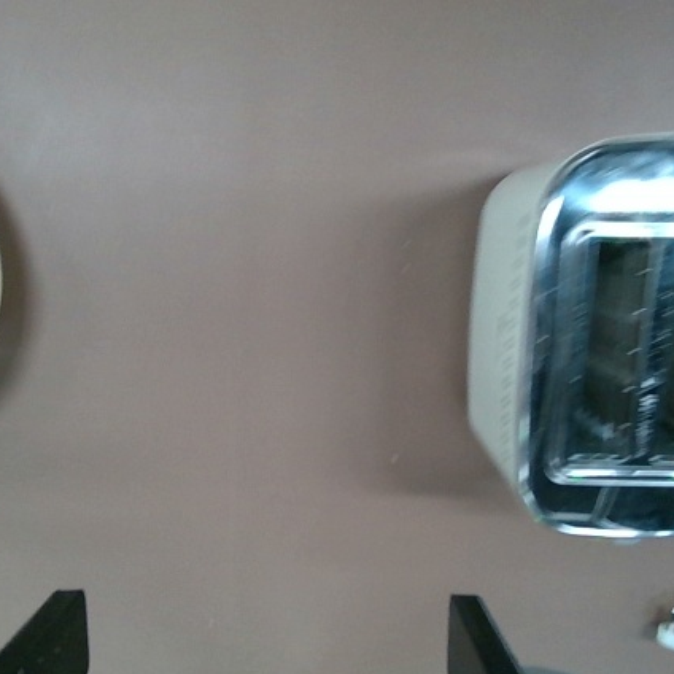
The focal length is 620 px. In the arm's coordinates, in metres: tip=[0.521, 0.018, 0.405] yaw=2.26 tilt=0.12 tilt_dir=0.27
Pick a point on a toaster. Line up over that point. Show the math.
Toaster: pixel (636, 258)
Going straight down, the gripper lands at: (318, 350)
Offset right in the picture: about 0.202 m
Offset up in the picture: about 0.085 m
Picture right, in the arm's axes = (cos(yaw), sin(yaw)) = (cos(2.26), sin(2.26)) = (-0.636, 0.772)
Picture up, in the arm's axes = (-sin(yaw), cos(yaw)) = (-0.772, -0.636)
Move = offset right * picture right + offset up * picture up = 0.202 * (-0.636, 0.772) + 0.085 * (-0.772, -0.636) = (-0.194, 0.102) m
New position = tip + move = (0.521, 0.018) + (-0.194, 0.102) = (0.327, 0.120) m
Length of the move = sqrt((-0.194)^2 + 0.102^2) = 0.219 m
Lined up before the move (within 0.02 m)? 0.219 >= 0.02, so no
